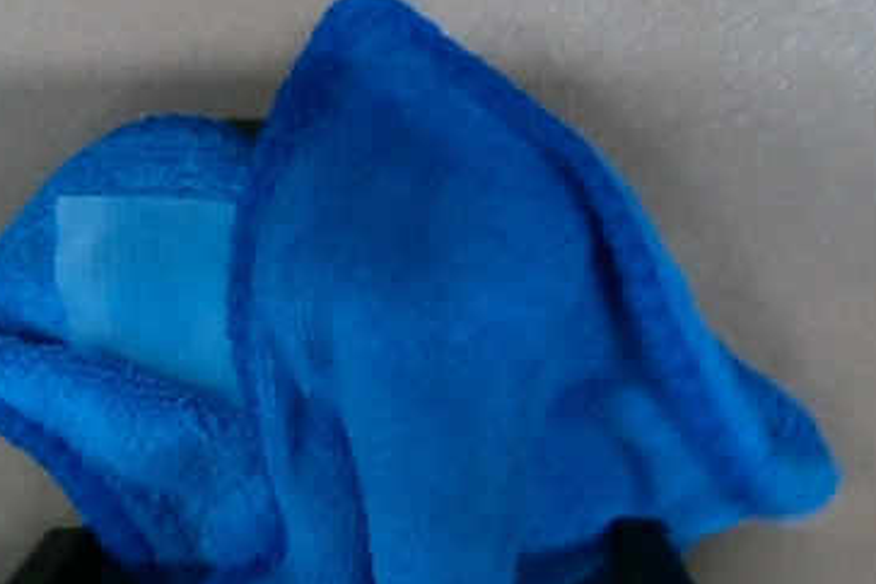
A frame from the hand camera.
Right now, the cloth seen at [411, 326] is 7.0 cm from the gripper tips.
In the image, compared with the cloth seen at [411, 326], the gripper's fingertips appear lower.
